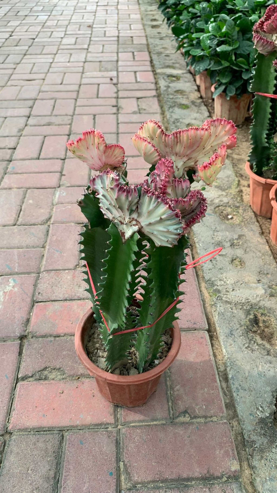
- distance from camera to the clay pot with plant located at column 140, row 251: 71.2 cm
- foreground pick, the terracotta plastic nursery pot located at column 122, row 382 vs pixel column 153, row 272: pixel column 153, row 272
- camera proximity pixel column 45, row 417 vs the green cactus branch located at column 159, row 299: the green cactus branch located at column 159, row 299
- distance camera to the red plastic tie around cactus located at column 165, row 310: 79.6 cm
